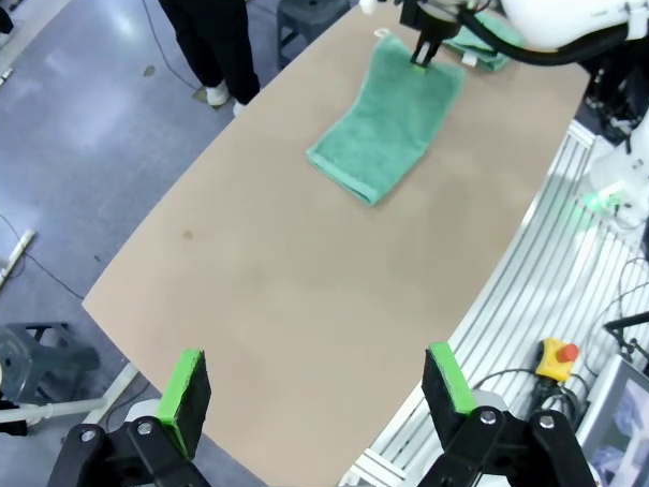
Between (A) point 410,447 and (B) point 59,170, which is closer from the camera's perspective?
(A) point 410,447

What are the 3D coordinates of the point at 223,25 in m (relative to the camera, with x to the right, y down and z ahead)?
(-0.333, -0.732, 1.133)

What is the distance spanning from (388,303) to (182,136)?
1.539 metres

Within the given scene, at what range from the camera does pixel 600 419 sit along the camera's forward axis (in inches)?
25.09

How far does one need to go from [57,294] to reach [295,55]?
173.3 cm

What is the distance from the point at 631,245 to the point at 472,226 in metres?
0.545

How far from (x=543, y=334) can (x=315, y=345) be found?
0.519m

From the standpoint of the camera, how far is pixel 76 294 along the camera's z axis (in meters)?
1.610

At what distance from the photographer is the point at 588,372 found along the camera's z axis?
0.728m

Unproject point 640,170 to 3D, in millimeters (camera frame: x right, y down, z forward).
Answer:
(726, -171, 670)

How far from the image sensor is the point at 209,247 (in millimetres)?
708

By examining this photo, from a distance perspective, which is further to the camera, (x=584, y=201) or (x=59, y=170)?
(x=59, y=170)

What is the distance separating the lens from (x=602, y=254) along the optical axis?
2.638 feet

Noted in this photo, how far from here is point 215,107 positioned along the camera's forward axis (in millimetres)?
1841

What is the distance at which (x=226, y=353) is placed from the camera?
25.63 inches

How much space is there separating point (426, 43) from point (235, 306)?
552 millimetres

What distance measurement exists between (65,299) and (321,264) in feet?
5.176

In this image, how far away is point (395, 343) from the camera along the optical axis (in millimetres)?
643

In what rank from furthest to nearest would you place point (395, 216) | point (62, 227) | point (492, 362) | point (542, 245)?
1. point (62, 227)
2. point (542, 245)
3. point (492, 362)
4. point (395, 216)

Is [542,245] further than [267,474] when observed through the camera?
Yes

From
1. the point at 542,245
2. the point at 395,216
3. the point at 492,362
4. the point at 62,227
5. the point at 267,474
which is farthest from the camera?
the point at 62,227

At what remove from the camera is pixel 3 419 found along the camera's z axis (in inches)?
32.13

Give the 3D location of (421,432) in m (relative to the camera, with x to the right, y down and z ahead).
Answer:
(0.201, 0.390, 0.724)
